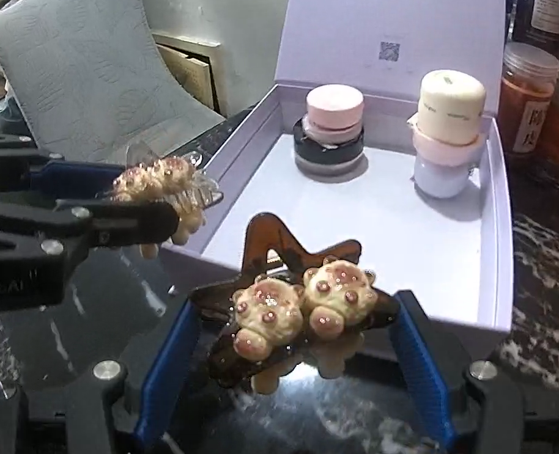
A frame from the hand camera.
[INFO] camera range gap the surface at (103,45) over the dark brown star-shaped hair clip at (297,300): 65.8cm.
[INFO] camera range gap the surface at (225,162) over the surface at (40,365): 7.5cm.
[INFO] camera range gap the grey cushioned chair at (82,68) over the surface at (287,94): 36.9cm.
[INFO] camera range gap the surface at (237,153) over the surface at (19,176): 17.4cm.
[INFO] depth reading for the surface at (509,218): 21.2cm.
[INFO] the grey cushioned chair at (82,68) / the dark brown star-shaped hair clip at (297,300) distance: 87.6cm.
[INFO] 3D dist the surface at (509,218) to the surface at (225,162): 22.1cm.
